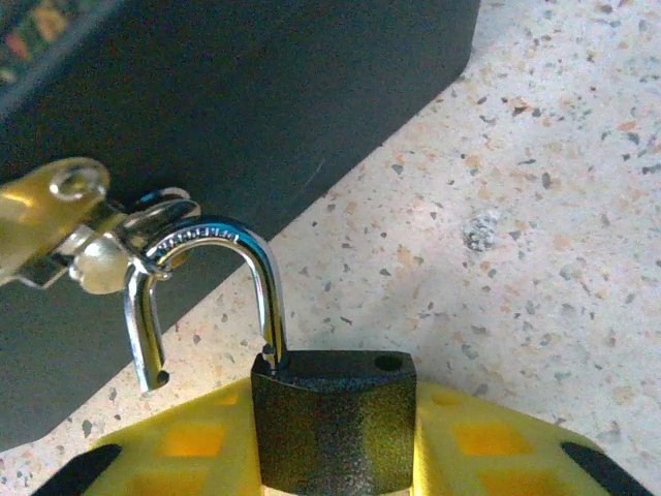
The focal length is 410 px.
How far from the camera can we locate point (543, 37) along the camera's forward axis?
0.10 metres

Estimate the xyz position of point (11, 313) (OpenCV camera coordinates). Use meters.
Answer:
(-0.054, 0.010, 0.068)

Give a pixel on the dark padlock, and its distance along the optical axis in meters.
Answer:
(331,399), 0.076 meters

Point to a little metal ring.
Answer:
(108, 247)

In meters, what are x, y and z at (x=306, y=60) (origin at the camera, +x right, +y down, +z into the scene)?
(-0.004, -0.032, 0.068)

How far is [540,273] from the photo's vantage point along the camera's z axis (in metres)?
0.09

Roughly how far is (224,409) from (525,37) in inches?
4.39

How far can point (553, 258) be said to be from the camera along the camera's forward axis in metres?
0.09

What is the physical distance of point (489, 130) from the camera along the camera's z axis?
0.327 feet

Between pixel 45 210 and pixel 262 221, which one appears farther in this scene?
pixel 262 221

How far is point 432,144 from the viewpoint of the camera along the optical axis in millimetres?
102

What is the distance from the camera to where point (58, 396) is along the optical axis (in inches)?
3.88

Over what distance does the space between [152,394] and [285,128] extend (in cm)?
8.0

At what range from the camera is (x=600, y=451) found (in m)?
0.06

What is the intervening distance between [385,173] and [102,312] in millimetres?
73

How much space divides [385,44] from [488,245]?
0.05m

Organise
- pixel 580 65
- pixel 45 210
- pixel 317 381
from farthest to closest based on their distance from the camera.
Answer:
1. pixel 580 65
2. pixel 317 381
3. pixel 45 210

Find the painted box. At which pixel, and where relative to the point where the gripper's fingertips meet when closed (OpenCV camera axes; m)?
[207,93], offset (-0.020, -0.059, -0.032)

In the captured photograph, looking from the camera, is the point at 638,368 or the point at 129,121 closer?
the point at 129,121

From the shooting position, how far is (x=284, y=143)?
0.08 meters

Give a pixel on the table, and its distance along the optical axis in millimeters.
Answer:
[537,207], 95 millimeters
